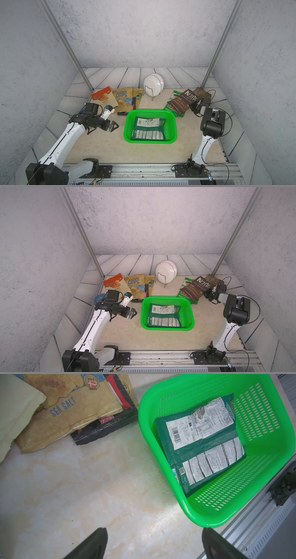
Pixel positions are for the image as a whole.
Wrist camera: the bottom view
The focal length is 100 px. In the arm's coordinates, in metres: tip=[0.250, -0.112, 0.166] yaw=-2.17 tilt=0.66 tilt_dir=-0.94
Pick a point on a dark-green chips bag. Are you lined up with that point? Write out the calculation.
Dark-green chips bag: pixel (201, 441)
Spot straight below the gripper: (135, 504)
Offset right in the image ≈ 0.156 m
Offset up in the image ≈ 0.142 m
Image right, in the arm's axes = (cos(yaw), sin(yaw)) = (cos(-2.17), sin(-2.17)) = (-0.564, -0.826)
Image up, in the arm's axes = (-sin(yaw), cos(yaw)) = (0.826, -0.564)
Move = offset right · image right + offset up · image up = 0.156 · (-0.564, -0.826) + 0.142 · (0.826, -0.564) = (0.029, -0.209) m
Target = tip + move = (0.250, -0.112) + (0.029, -0.209) = (0.279, -0.321) m
Distance to move = √(0.029² + (-0.209)²) = 0.211 m
Lined up (within 0.02 m)? 0.211 ≥ 0.02, so no
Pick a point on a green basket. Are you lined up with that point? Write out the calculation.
Green basket: pixel (144, 422)
Spot straight below the gripper: (135, 504)
Offset right in the image ≈ 0.003 m
Offset up in the image ≈ 0.135 m
Image right, in the arm's axes = (cos(yaw), sin(yaw)) = (cos(-2.17), sin(-2.17)) = (-0.564, -0.826)
Image up, in the arm's axes = (-sin(yaw), cos(yaw)) = (0.826, -0.564)
Move = offset right · image right + offset up · image up = 0.003 · (-0.564, -0.826) + 0.135 · (0.826, -0.564) = (0.110, -0.079) m
Target = tip + move = (0.250, -0.112) + (0.110, -0.079) = (0.360, -0.191) m
Distance to move = √(0.110² + (-0.079)²) = 0.135 m
Lined up (within 0.02 m)? 0.135 ≥ 0.02, so no
